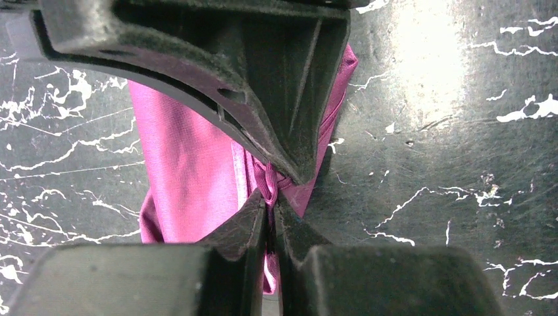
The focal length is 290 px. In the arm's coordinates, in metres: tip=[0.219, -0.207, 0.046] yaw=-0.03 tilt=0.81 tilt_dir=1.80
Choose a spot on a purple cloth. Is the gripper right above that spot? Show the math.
Purple cloth: pixel (202, 168)
Spot straight below the gripper: (284, 182)
Offset right in the picture ≈ -0.052 m
Offset up in the picture ≈ 0.008 m
Picture right, in the arm's axes = (cos(yaw), sin(yaw)) = (cos(-0.03), sin(-0.03)) = (1.000, -0.030)
Picture up, in the arm's axes = (-sin(yaw), cos(yaw)) = (0.030, 1.000)
Move = offset right * picture right + offset up * picture up = -0.052 * (1.000, -0.030) + 0.008 * (0.030, 1.000) = (-0.052, 0.010) m
New position = tip + move = (0.219, -0.207) + (-0.052, 0.010) = (0.167, -0.197) m
Distance to move = sqrt((-0.052)^2 + 0.010^2) = 0.053 m
Lined up (within 0.02 m)? 0.053 >= 0.02, so no
